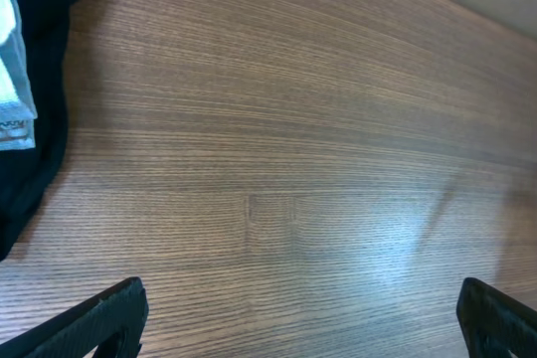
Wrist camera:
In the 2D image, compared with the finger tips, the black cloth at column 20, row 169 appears higher.
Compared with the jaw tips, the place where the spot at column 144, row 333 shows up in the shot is lower.
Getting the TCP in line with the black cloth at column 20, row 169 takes 14 cm left and 1 cm up.
